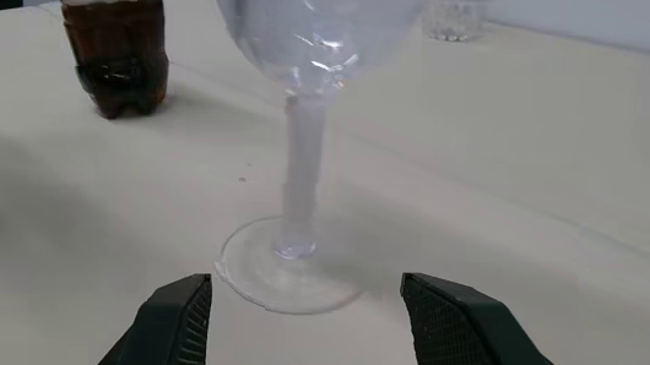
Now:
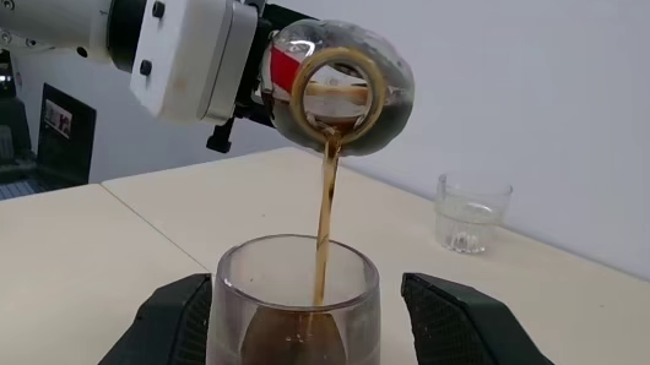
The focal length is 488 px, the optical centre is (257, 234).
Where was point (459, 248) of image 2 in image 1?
[445, 35]
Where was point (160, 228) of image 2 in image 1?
hidden
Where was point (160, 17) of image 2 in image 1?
out of view
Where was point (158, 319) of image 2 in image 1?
on the gripper
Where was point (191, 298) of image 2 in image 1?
on the gripper
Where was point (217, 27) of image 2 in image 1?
out of view
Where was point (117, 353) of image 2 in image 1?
on the gripper
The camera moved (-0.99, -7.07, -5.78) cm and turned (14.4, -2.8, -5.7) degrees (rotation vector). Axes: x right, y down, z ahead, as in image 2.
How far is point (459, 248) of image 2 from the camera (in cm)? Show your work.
Same point in image 1: (445, 35)
Lens distortion: small
Without the rotation = (445, 35) rotated by (-14.4, 2.8, 5.7) degrees = (473, 184)
Disparity in y = 184 - 248 = -64 px
Pixels from centre = 184 - 234 = -50 px
Depth = (focal length * move down - pixels from centre * move ahead) / disparity = (488 * (-7.07) - (-50) * (-5.78)) / (-64) = (-3450.16 - 289) / (-64) = -3739.16 / (-64) = 58.4 cm
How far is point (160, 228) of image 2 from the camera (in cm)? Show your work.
Same point in image 1: hidden, so can't triangulate
Depth by eye: about 60.8 cm
